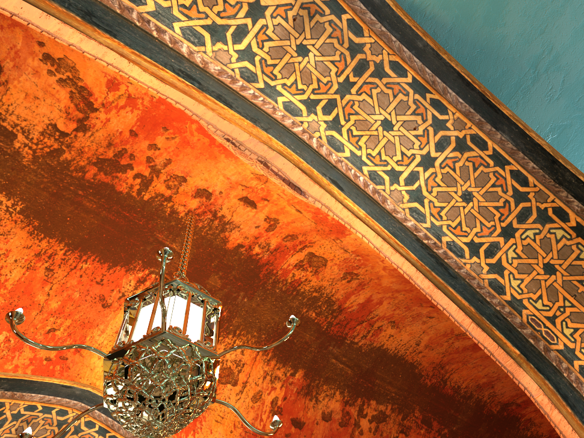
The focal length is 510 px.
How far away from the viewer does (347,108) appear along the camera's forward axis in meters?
3.25

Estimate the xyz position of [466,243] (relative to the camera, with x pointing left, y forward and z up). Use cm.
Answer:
(-111, 314, -15)

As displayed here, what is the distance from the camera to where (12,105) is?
13.0 feet

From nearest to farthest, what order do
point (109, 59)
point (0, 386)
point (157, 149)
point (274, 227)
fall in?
point (109, 59) < point (0, 386) < point (157, 149) < point (274, 227)

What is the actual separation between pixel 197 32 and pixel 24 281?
2.23 m

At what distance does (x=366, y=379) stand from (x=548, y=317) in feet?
8.34

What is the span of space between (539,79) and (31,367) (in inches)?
151

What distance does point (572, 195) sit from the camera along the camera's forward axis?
2.89m

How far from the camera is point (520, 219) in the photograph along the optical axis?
3.02 m

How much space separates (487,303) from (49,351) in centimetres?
293

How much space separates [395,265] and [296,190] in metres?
0.81

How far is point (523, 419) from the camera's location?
5.76m

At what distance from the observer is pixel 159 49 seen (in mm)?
2778

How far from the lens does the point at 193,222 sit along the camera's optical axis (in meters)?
4.04

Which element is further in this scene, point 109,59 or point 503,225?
point 503,225

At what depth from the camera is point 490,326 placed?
3.05 metres

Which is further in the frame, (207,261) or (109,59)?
(207,261)

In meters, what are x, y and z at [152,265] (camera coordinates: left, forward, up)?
(1.06, 4.39, -0.38)

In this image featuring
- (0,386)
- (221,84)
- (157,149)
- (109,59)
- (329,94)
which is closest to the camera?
(109,59)

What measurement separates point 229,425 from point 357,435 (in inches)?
53.4

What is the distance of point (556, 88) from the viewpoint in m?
3.40

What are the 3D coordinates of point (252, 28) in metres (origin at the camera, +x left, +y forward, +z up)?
(0.21, 2.90, 1.00)

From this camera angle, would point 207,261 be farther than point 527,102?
Yes
